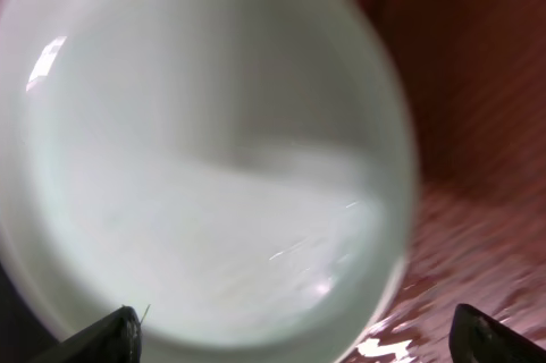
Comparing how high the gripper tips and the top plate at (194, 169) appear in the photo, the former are lower.
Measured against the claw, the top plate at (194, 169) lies left.
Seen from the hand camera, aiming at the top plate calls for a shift up.
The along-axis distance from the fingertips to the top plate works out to 3.0 in.
